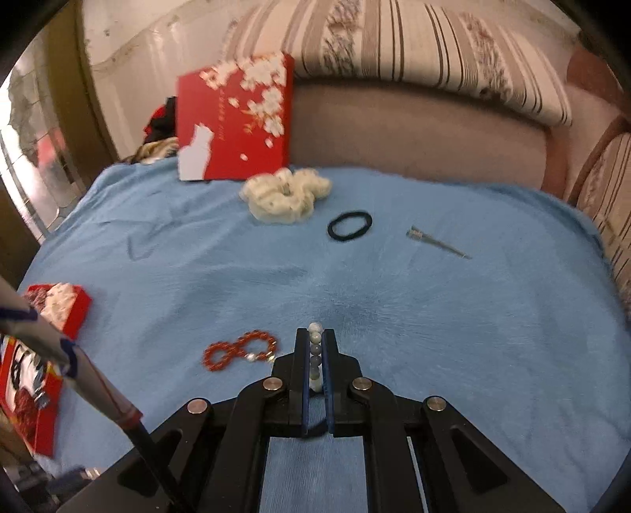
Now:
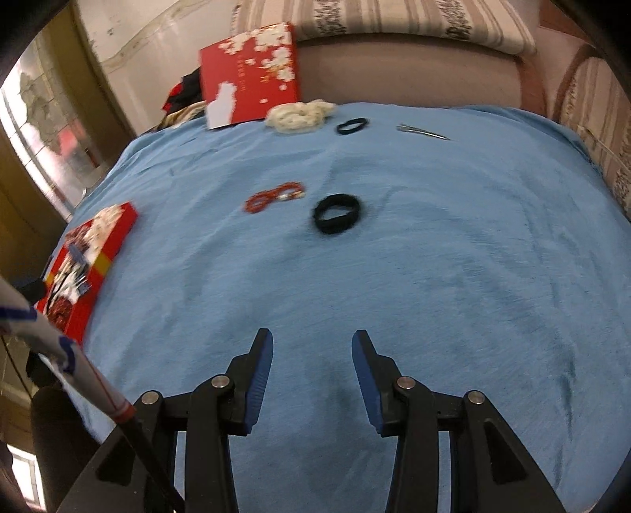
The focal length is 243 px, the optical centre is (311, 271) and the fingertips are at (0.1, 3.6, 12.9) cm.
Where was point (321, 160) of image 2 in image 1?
[303, 293]
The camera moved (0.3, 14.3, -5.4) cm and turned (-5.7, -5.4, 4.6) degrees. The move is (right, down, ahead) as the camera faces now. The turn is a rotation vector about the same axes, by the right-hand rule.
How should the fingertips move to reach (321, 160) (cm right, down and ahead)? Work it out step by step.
Match in image 1: (303, 293)
Lens distortion: too large to triangulate
Estimated depth ≈ 29.2 cm
Right of the camera ≈ 1.3 cm
Down from the camera ≈ -14.6 cm
Offset = (right, down, depth) - fingertips = (1.3, -14.6, 29.2) - (0.1, 3.6, 12.9) = (1.2, -18.2, 16.3) cm
Would closing now pinch that exact spot? no
